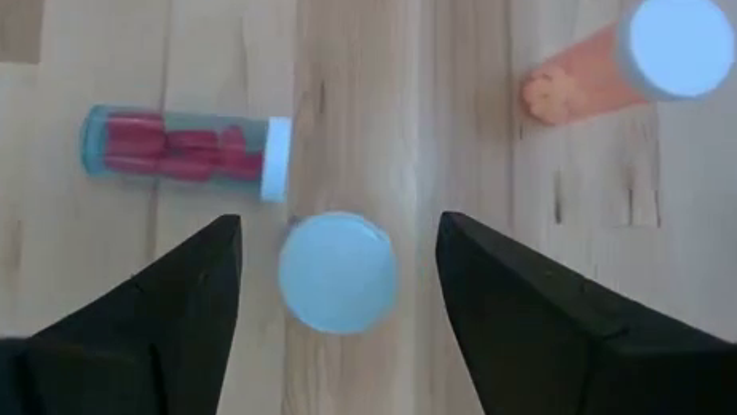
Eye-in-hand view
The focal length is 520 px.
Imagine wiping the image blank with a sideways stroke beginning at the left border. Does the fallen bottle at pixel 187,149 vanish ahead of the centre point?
Yes
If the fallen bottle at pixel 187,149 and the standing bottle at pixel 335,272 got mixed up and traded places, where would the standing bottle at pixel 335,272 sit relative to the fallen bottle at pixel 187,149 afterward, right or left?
Left
